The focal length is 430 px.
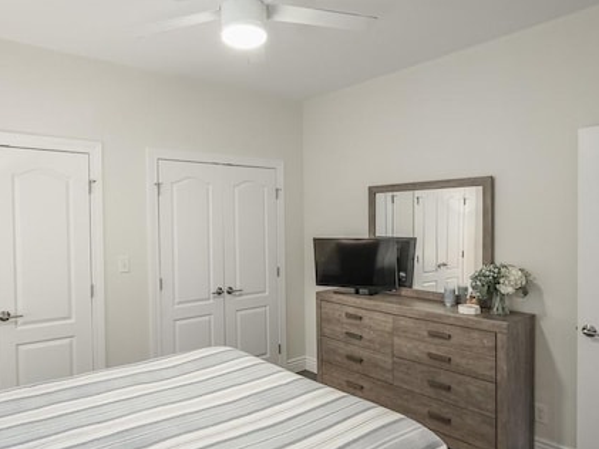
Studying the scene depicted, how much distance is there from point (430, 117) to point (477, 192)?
0.70 m

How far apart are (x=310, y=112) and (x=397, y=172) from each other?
3.97ft

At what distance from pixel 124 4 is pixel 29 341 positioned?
221 cm

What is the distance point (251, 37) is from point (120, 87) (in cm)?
174

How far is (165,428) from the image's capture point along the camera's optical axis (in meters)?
1.57

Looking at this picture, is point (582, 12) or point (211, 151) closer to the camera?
point (582, 12)

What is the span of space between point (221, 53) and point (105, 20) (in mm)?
798

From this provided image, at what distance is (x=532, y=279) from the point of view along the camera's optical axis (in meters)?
2.80

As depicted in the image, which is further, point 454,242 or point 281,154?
point 281,154

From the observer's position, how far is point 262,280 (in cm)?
401

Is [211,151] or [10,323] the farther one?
[211,151]

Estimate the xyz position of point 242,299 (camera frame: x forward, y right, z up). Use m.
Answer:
(3.87, -0.53, -0.69)

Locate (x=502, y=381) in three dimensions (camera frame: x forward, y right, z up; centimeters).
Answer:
(251, 115, -90)

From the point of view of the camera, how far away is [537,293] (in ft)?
9.13

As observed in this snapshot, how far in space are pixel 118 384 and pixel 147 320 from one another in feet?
4.29

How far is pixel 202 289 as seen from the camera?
11.8 feet

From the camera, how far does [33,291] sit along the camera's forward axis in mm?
2750

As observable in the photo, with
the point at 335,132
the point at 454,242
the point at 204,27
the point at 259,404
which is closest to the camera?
the point at 259,404

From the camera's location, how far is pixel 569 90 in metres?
2.67

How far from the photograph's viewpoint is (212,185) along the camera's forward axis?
12.0ft

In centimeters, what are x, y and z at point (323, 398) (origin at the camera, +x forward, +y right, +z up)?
(187, 10, -77)

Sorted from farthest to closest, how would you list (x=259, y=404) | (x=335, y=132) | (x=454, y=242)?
(x=335, y=132) > (x=454, y=242) > (x=259, y=404)

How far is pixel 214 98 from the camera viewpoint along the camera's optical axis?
12.1 ft
